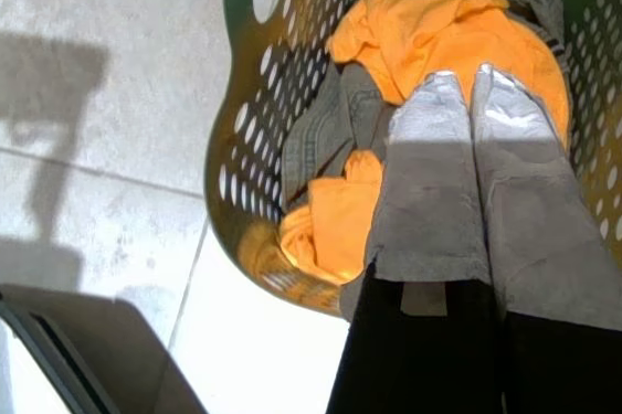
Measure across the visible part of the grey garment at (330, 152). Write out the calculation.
True size ≈ 13.2 cm
Endpoints: (295, 208), (374, 83)
Size in the image = √((374 - 295)² + (208 - 83)²) = 148 px
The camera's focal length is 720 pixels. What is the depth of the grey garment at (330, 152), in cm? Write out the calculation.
Depth = focal length × true size / size in the image = 720 × 13.2 / 148 = 64.2 cm
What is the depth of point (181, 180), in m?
0.72
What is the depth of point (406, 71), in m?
0.64
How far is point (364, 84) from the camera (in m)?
0.65
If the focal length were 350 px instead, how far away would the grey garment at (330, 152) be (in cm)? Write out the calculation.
Depth = focal length × true size / size in the image = 350 × 13.2 / 148 = 31.2 cm
